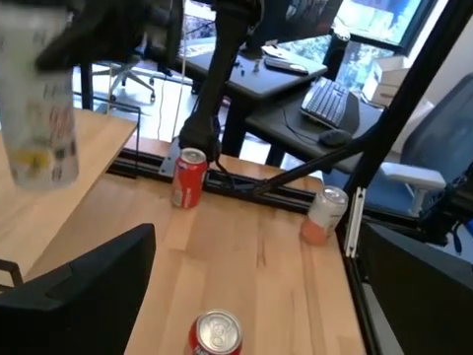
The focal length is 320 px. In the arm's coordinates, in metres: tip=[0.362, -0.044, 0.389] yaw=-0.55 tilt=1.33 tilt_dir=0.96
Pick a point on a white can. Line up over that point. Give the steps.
White can: pixel (20, 28)
Going straight down, the gripper lands: below the picture
Gap right in the picture ≈ -0.151 m
Gap up in the picture ≈ 0.148 m
Picture right, in the arm's axes = (cos(yaw), sin(yaw)) = (cos(-0.55), sin(-0.55)) = (0.853, -0.523)
Picture up, in the arm's axes = (-sin(yaw), cos(yaw)) = (0.523, 0.853)
Move = gap right × picture right + gap up × picture up = -0.151 × (0.853, -0.523) + 0.148 × (0.523, 0.853) = (-0.051, 0.205) m
Target = tip + move = (0.362, -0.044) + (-0.051, 0.205) = (0.311, 0.161) m
Length of the move = √((-0.051)² + 0.205²) = 0.211 m
Lined up to begin with (within 0.02 m)? 0.211 ≥ 0.02, so no
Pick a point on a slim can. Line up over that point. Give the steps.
Slim can: pixel (215, 335)
Going straight down, the gripper lands: below the picture
Gap right in the picture ≈ 0.043 m
Gap up in the picture ≈ 0.120 m
Picture right, in the arm's axes = (cos(yaw), sin(yaw)) = (cos(-0.55), sin(-0.55)) = (0.853, -0.523)
Picture up, in the arm's axes = (-sin(yaw), cos(yaw)) = (0.523, 0.853)
Move = gap right × picture right + gap up × picture up = 0.043 × (0.853, -0.523) + 0.120 × (0.523, 0.853) = (0.099, 0.080) m
Target = tip + move = (0.362, -0.044) + (0.099, 0.080) = (0.461, 0.036) m
Length of the move = √(0.099² + 0.080²) = 0.127 m
Lined up to begin with (within 0.02 m)? 0.127 ≥ 0.02, so no
